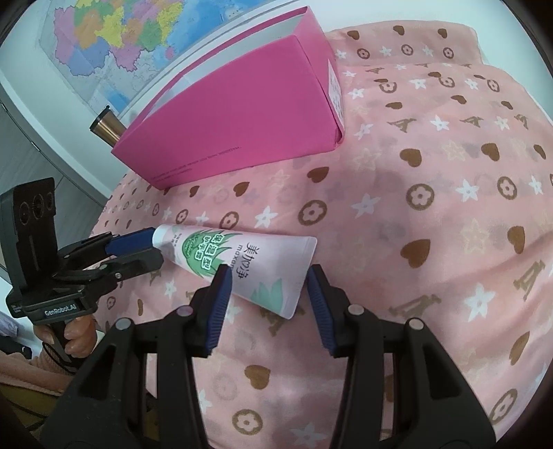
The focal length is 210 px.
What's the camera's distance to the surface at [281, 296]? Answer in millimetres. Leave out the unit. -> 118
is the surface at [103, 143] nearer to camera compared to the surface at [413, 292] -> no
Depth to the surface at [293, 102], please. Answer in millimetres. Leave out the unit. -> 140
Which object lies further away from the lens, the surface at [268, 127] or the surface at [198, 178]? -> surface at [198, 178]
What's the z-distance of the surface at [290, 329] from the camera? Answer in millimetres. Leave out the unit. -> 110
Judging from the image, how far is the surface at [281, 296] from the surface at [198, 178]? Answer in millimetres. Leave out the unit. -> 197
